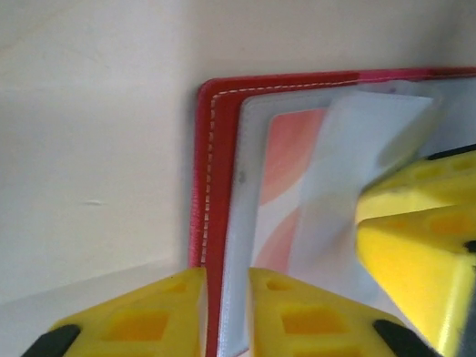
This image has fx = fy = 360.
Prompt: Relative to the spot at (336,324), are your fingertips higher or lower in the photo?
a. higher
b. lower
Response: a

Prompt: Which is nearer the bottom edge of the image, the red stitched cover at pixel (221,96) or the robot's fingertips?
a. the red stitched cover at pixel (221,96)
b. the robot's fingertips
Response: b

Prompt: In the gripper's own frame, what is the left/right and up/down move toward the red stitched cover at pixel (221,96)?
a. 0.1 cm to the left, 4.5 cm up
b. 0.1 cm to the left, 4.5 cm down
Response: a

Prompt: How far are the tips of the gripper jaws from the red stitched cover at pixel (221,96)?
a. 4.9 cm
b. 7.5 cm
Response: a

